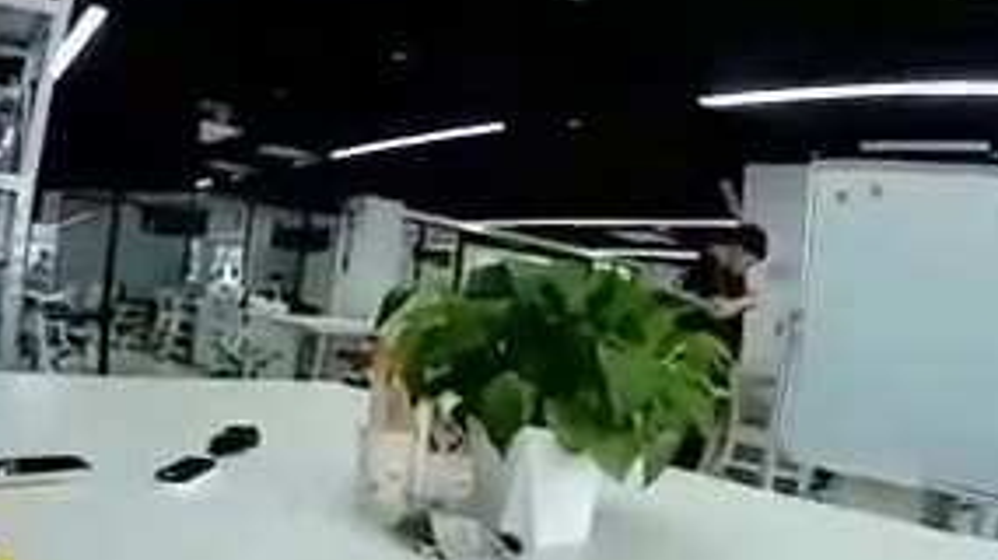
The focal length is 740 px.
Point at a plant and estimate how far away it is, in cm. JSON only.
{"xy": [583, 351], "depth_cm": 69.3}
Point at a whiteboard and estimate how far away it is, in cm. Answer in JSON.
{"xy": [978, 299], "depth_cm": 108.8}
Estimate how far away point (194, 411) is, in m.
1.38
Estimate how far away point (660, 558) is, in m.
0.76
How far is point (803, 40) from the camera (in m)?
3.32
